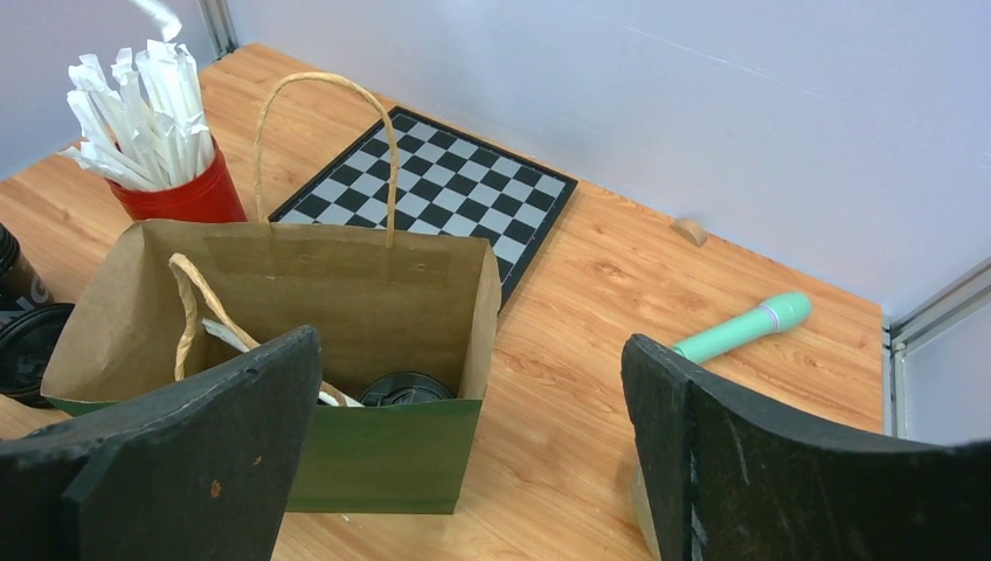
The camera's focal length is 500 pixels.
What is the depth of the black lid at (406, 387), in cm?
40.4
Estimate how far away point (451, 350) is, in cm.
42.5
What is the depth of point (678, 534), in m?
0.10
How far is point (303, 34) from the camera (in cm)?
83.8
